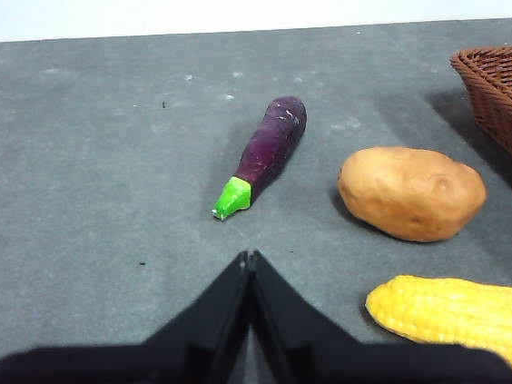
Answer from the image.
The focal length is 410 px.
(1) Placing a thin print of this photo face up on a lightbox and looking down, which side would the potato located at <417, 194> appear on: right or left?
Solution: right
(2) Ranking the objects by how close they appear to the image's bottom edge, closest first, does the corn located at <425, 310> rank above the eggplant located at <273, 142>?
Solution: yes
(3) Suppose a fan blew on the basket located at <483, 76> from the side that faces away from the centre of the picture. Which way would it get pushed, left or right?
Solution: left
(4) If the frame stays fixed, which way must the picture move to put the basket located at <483, 76> in the centre, left or right?
Solution: left
(5) If a fog effect that thickens with distance were added to this image, which of the corn located at <425, 310> or the eggplant located at <273, 142> would stay more clearly visible?
Solution: the corn
(6) From the camera's view, would pushing the corn located at <425, 310> on its right side make it slide toward the eggplant located at <273, 142>?
Solution: yes
